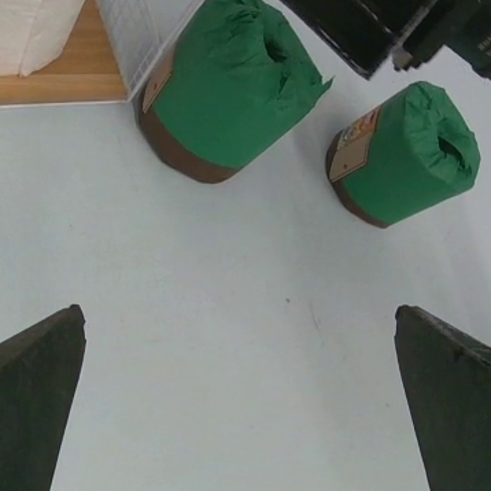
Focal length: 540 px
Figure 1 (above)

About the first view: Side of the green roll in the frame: right.
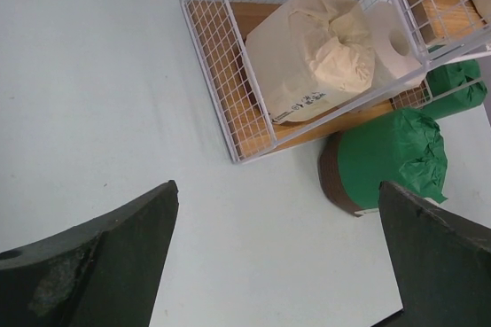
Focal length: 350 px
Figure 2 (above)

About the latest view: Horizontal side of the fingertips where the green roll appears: right
